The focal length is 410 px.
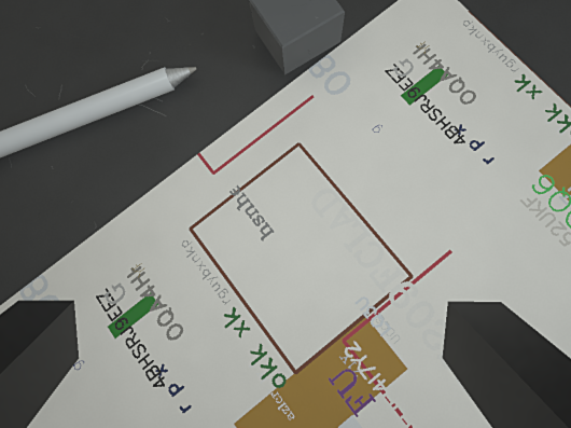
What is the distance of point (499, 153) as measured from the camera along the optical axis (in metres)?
0.195

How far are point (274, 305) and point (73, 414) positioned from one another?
10.3cm

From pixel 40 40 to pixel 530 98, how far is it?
10.22 inches

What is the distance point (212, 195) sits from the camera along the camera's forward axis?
0.200 metres

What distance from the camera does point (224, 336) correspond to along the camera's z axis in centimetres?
19.0

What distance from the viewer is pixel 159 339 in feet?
0.628

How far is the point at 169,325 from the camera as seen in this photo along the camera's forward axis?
0.630ft

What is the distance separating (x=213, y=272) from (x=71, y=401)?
86mm

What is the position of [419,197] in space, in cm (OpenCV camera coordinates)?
(6.3, -0.8, 19.4)

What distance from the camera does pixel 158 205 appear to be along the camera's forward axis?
0.658ft

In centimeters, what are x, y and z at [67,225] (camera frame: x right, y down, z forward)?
(-10.9, 0.6, 20.2)

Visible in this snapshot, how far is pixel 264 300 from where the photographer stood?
192mm

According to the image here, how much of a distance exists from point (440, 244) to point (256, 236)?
85 mm

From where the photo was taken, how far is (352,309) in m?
0.189
